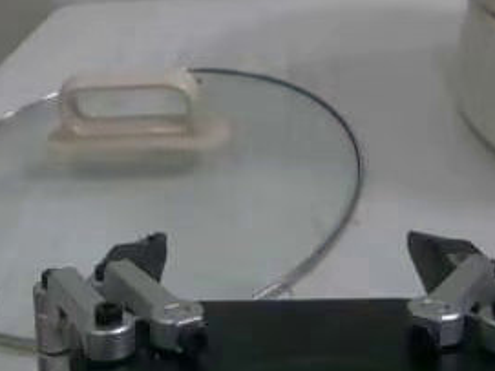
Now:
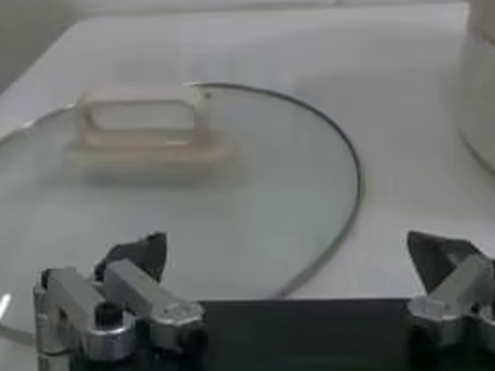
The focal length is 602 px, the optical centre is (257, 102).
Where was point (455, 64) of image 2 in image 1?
[451, 44]
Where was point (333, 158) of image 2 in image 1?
[330, 142]
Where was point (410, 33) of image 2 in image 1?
[403, 14]
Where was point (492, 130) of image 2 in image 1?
out of view
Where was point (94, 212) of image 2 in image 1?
[80, 204]
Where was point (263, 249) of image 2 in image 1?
[261, 239]
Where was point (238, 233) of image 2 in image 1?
[234, 222]
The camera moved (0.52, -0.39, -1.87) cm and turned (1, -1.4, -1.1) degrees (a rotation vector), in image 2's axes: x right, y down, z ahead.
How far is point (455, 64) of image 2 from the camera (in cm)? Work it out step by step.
Match in image 1: (451, 44)
Lens distortion: small
With the camera's turn undone = (451, 44) rotated by (-1, 1.4, 1.1) degrees = (468, 58)
Parallax in x = 468 − 455 = 13 px
Pixels from centre = 468 − 257 = 211 px
Depth = (focal length × move right − pixels from centre × move ahead) ÷ parallax = (602 × 0.52 − 211 × (-1.87)) ÷ 13 = (313.04 − (-394.57)) ÷ 13 = 707.61 ÷ 13 = 54.4 cm
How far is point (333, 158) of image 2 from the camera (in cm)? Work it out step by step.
Match in image 1: (330, 142)
Lens distortion: small
With the camera's turn undone = (330, 142) rotated by (-1, 1.4, 1.1) degrees = (344, 154)
Parallax in x = 344 − 333 = 11 px
Pixels from centre = 344 − 257 = 87 px
Depth = (focal length × move right − pixels from centre × move ahead) ÷ parallax = (602 × 0.52 − 87 × (-1.87)) ÷ 11 = (313.04 − (-162.69)) ÷ 11 = 475.73 ÷ 11 = 43.2 cm
